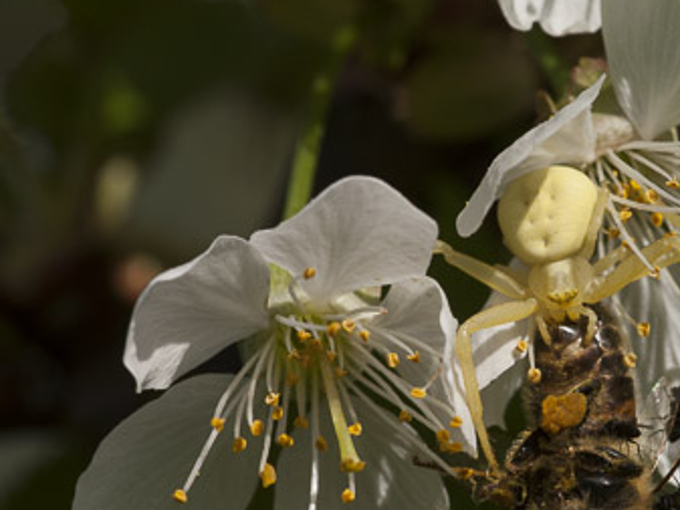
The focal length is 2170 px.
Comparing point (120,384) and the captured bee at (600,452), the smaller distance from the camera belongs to the captured bee at (600,452).
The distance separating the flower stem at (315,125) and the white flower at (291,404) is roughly 1.6 cm.
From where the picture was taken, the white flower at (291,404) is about 12.2 cm away.
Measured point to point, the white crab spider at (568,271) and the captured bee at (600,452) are 1.0 cm apart.
